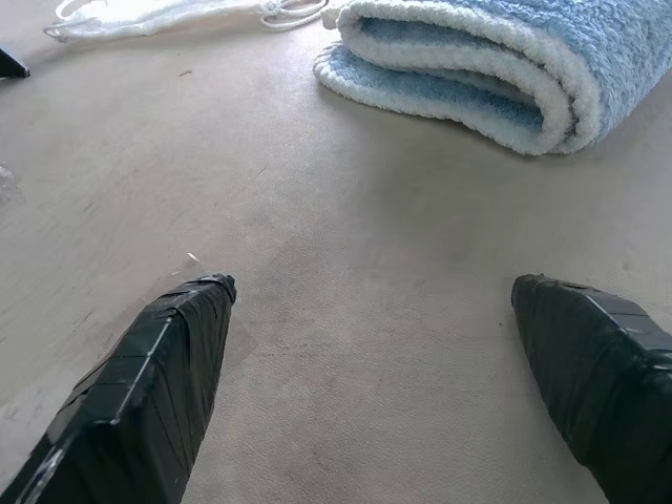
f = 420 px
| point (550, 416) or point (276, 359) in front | point (550, 416) |
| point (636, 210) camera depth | 11.3 cm |
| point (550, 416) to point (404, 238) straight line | 5.8 cm |
